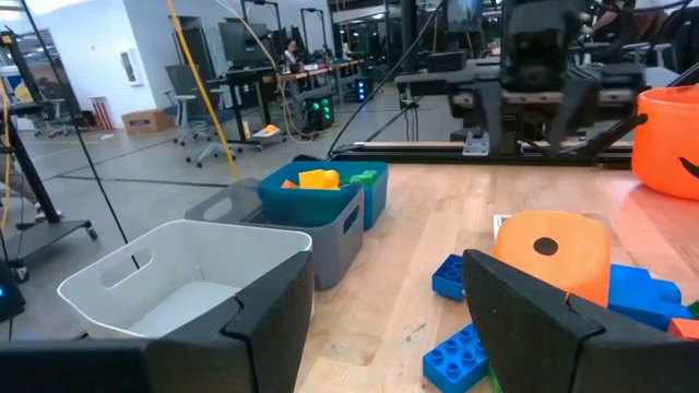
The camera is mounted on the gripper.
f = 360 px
Determine whether the gripper lies to the right or left of the white bin near x=210, y=257 in image coordinates.
A. left
B. right
B. right
Is the orange soft die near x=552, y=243 located right of the jaws in this frame?
A. No
B. Yes
B. Yes
i'm wondering: would 4 inches forward take the fingertips past the orange soft die?
A. Yes
B. No
B. No
would the white bin near x=210, y=257 travel farther from the camera or closer to it on its way to the orange soft die?
A. closer
B. farther
A. closer
